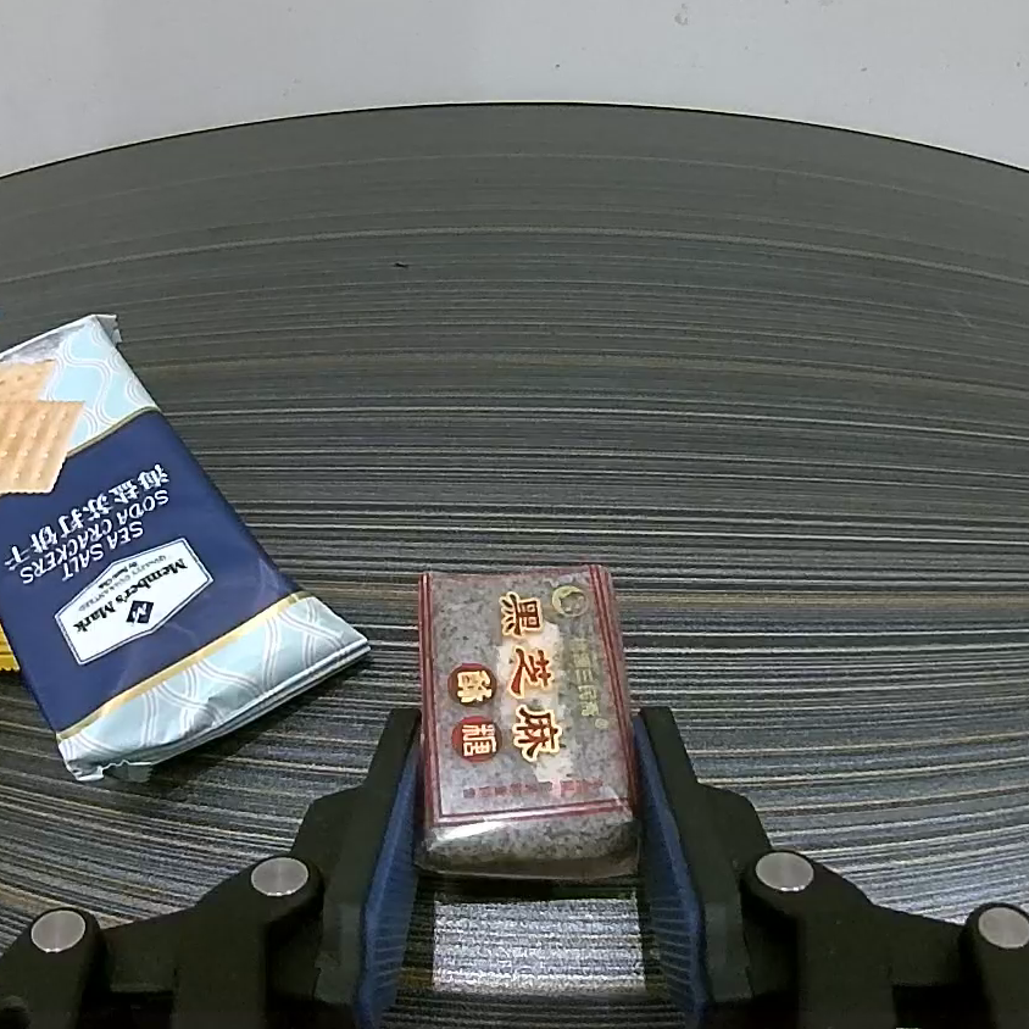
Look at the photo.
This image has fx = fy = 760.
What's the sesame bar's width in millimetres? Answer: 30
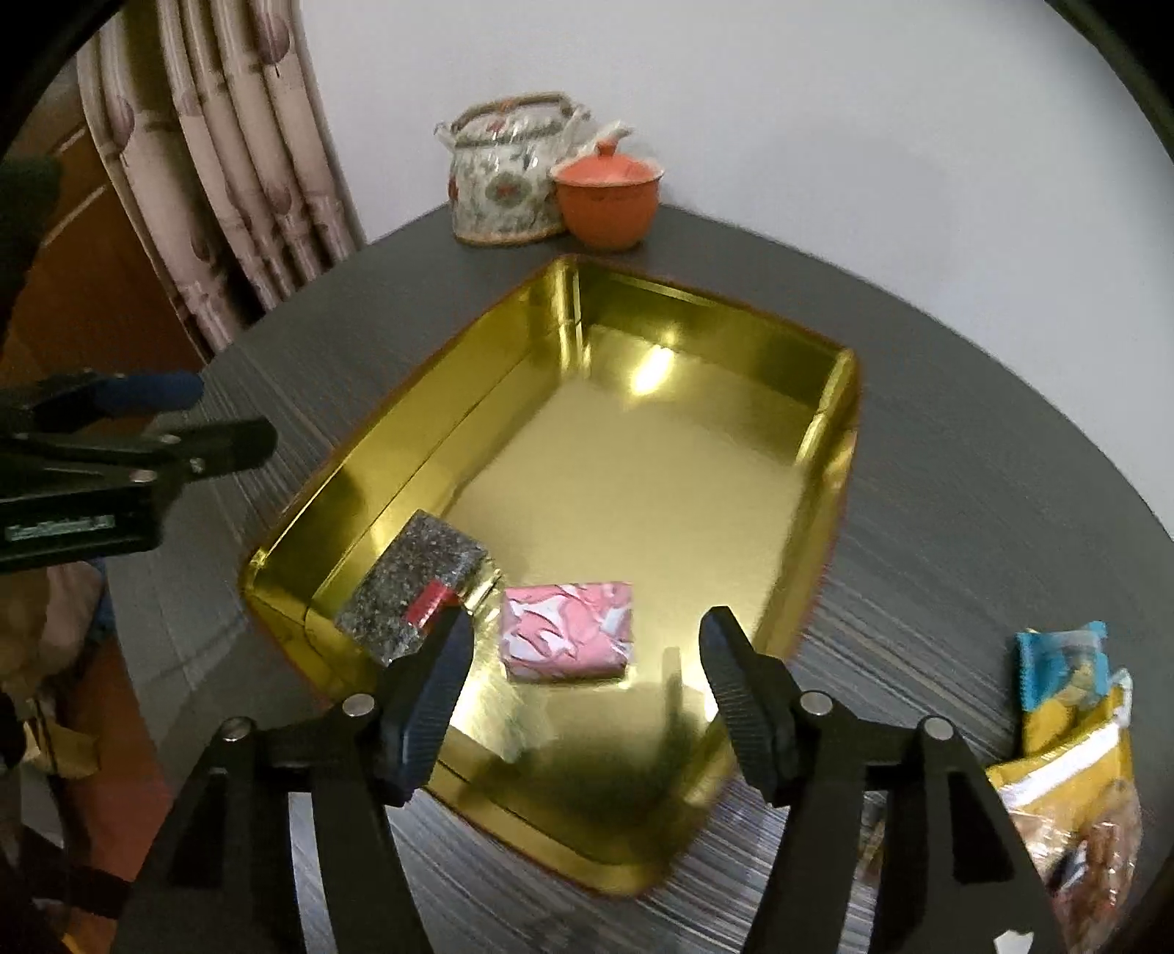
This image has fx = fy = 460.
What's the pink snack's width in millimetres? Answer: 44
